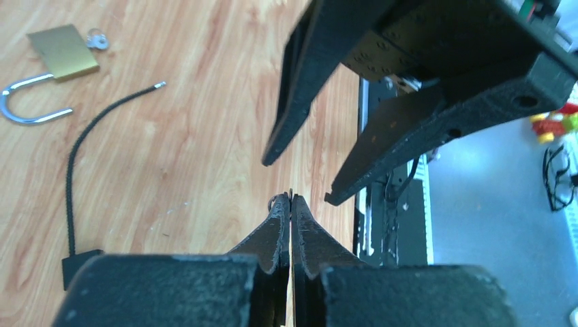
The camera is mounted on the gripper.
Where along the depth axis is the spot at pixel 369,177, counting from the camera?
6.4 inches.
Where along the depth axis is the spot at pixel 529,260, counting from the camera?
20.0 inches.
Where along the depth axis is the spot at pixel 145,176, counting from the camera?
13.8 inches.
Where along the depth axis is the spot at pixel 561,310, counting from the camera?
19.4 inches.
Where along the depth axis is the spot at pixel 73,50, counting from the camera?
14.1 inches.
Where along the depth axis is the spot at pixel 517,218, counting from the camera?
21.0 inches.
